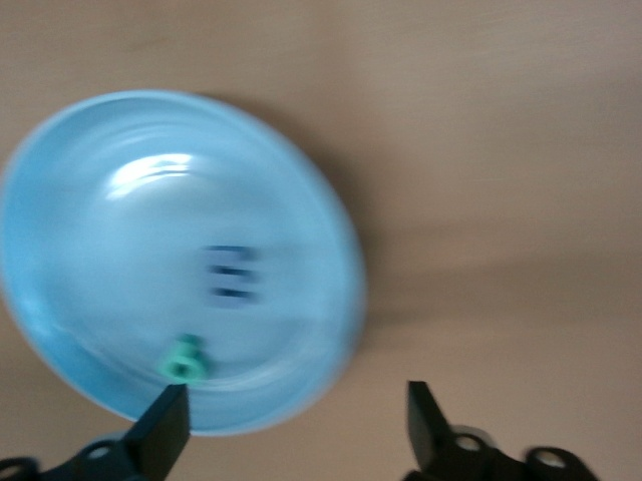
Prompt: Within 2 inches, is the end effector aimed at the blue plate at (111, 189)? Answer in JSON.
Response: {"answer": false}

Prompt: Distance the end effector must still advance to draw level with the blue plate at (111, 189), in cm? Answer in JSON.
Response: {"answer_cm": 5.4}

